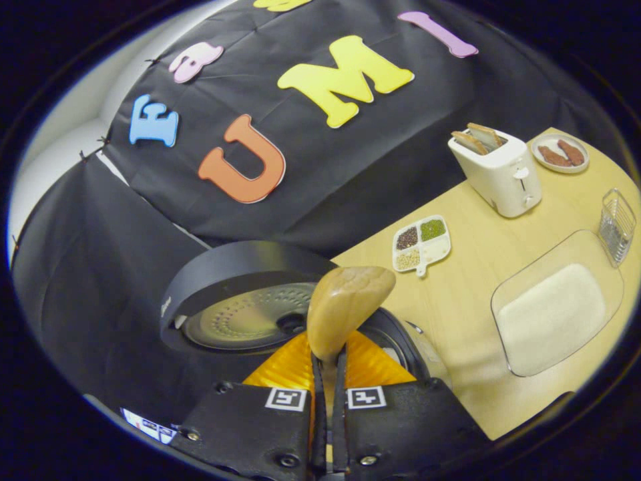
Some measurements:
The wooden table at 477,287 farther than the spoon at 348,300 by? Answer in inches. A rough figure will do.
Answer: 9 inches
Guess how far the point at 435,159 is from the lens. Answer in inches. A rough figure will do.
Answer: 23 inches
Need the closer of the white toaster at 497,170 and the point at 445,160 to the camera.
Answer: The white toaster at 497,170
